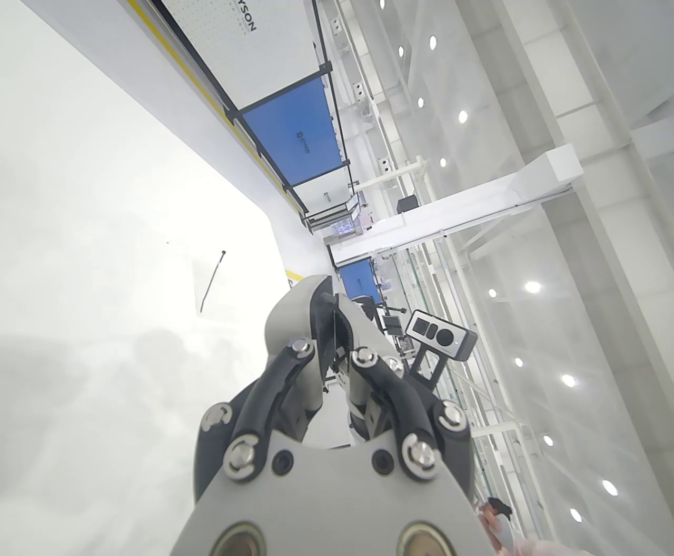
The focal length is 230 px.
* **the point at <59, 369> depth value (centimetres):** 17.7
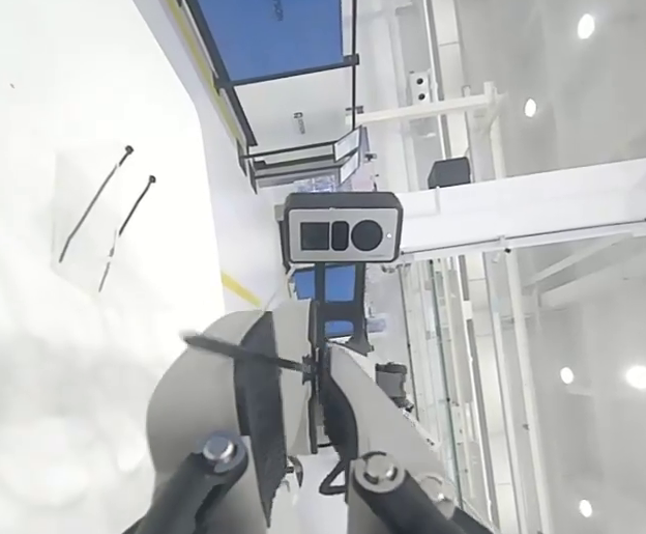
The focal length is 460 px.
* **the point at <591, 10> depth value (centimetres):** 370.8
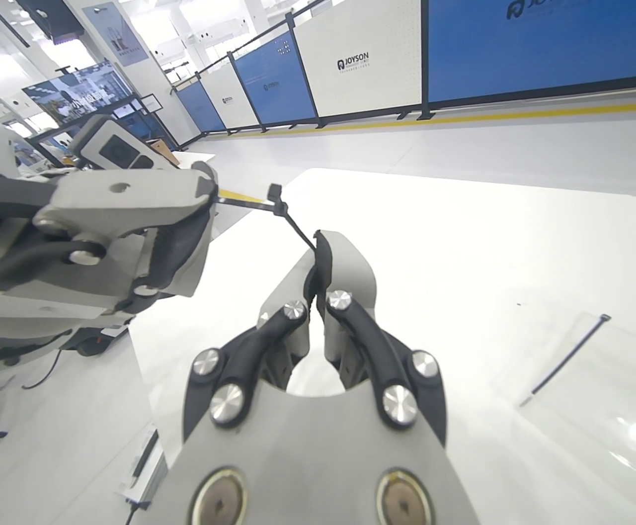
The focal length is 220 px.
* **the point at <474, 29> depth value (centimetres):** 161.5
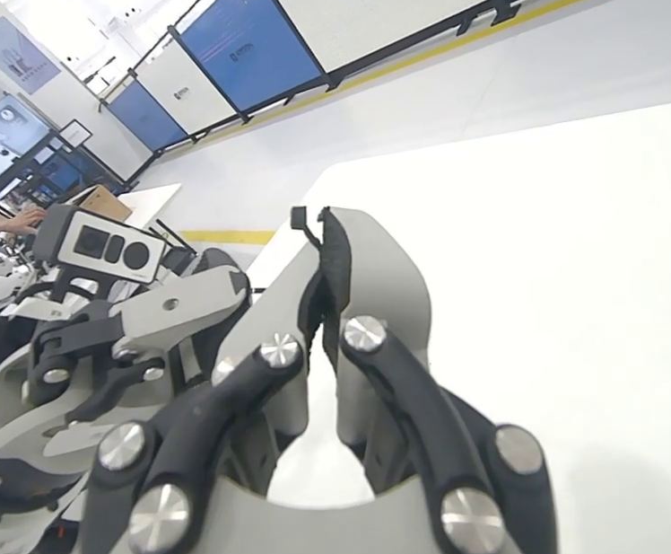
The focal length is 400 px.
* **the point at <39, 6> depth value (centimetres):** 417.3
